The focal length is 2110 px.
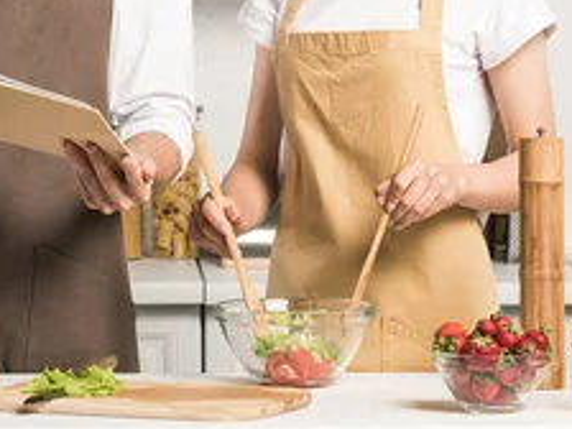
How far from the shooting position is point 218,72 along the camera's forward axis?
4785 millimetres

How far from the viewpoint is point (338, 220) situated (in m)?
3.15

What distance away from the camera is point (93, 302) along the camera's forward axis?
10.4ft

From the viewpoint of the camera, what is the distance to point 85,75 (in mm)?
3157

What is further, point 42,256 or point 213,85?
point 213,85

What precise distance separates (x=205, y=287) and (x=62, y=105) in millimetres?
1692

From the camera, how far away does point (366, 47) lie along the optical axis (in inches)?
122

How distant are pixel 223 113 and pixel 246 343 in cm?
213

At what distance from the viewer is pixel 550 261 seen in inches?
105

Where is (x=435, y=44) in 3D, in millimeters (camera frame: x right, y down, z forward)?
(219, -249, 3091)

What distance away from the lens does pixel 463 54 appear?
10.2ft

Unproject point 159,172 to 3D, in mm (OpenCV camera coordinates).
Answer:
(-183, -61, 3048)

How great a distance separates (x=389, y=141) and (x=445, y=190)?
226 millimetres

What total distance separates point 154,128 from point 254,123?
0.21 meters

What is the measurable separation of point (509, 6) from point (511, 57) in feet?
0.25

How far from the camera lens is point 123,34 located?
10.4 ft

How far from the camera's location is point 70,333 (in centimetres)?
315

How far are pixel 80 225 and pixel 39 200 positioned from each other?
8 centimetres

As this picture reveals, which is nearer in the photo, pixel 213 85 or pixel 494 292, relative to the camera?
pixel 494 292

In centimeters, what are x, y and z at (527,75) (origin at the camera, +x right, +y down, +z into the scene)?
(35, -20, 309)

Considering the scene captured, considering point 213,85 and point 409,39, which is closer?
point 409,39
